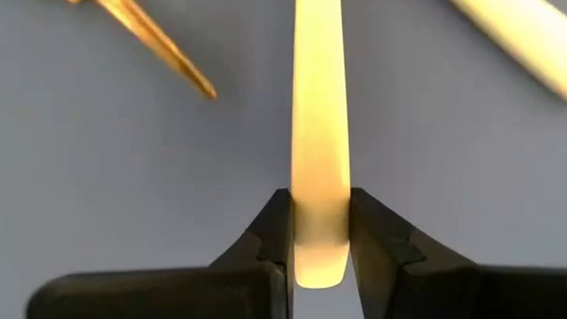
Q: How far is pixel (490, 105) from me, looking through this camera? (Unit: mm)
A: around 123mm
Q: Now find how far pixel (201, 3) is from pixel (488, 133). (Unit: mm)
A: around 119mm
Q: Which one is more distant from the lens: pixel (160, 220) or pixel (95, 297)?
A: pixel (160, 220)
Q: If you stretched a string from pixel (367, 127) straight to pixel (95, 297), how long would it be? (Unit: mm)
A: around 101mm
